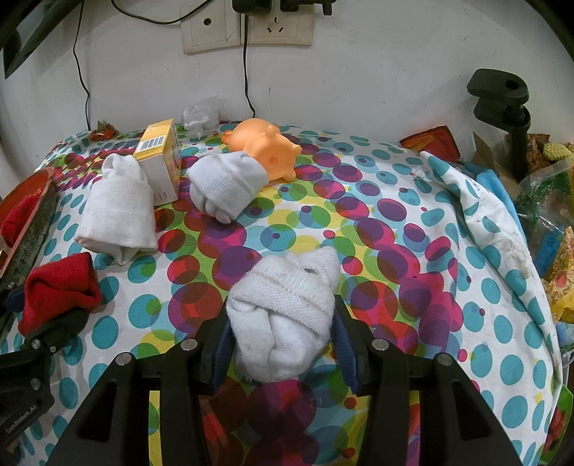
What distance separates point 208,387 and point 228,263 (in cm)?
11.1

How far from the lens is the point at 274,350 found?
8.3 centimetres

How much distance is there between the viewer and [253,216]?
0.195 m

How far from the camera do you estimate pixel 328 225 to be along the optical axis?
0.194m

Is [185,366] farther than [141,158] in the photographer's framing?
No

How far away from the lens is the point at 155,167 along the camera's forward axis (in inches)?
6.90

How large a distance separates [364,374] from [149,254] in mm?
175

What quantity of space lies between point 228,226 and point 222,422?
0.481 feet

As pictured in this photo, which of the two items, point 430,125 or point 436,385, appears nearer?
point 436,385

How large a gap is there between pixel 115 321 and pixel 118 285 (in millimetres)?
31

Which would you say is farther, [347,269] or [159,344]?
[347,269]

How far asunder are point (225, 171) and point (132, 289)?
4.57 inches

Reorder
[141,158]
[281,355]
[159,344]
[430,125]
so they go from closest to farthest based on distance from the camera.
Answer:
[281,355]
[159,344]
[141,158]
[430,125]

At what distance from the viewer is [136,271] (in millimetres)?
153

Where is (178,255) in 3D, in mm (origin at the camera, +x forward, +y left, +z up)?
(165, 85, -17)

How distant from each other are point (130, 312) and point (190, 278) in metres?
0.055

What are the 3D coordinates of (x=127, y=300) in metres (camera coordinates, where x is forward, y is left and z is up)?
(0.138, 0.120, -0.049)

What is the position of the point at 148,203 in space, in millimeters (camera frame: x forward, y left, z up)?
(163, 113, 26)

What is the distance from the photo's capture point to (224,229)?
0.185 meters

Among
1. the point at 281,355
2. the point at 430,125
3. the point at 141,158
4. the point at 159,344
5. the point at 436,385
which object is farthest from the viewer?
the point at 430,125

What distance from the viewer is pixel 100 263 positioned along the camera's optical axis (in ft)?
0.508

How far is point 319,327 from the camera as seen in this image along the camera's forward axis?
0.086 metres

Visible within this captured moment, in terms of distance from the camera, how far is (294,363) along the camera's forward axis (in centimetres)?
8.2
